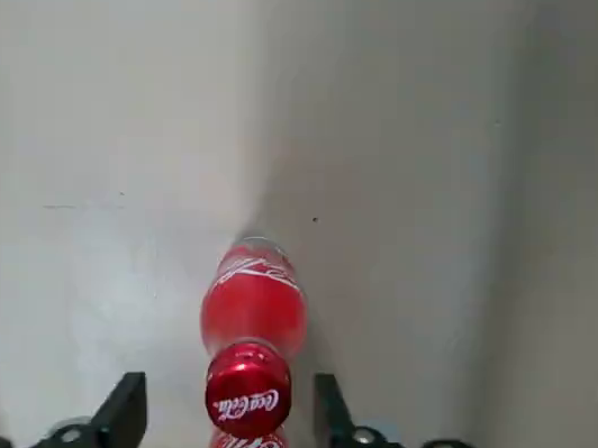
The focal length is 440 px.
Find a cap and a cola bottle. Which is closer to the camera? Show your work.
Cap: at (248, 376), depth ≈ 13.4 cm
Cola bottle: at (254, 317), depth ≈ 17.7 cm
Comparison: 13.4 < 17.7
Closer to the camera: cap
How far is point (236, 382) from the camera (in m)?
0.134
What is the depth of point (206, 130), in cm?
30.0
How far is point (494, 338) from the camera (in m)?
0.323
